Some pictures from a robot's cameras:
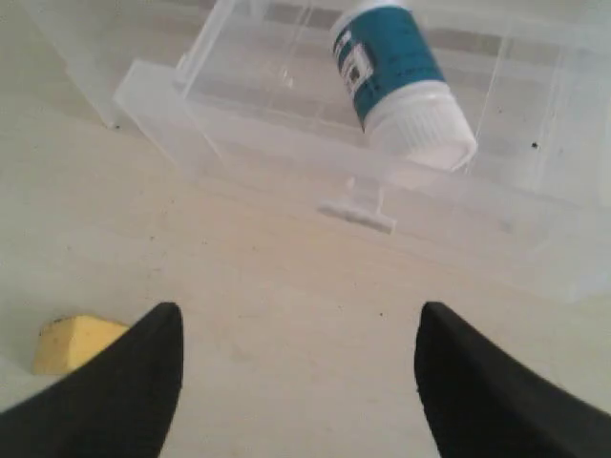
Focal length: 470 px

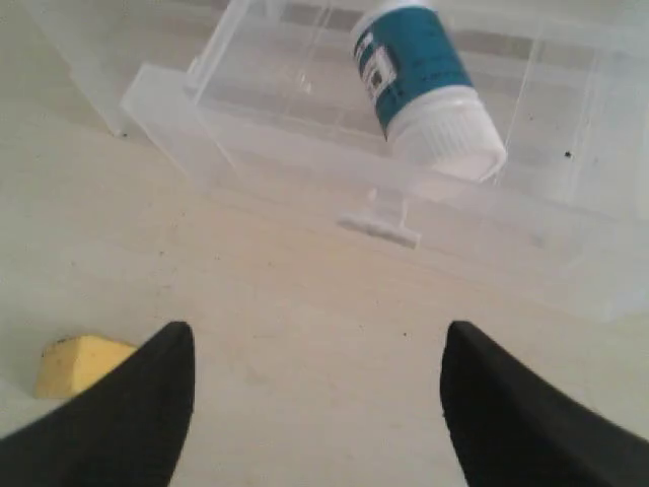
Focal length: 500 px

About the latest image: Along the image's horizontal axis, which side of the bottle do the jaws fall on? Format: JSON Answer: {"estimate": "left"}
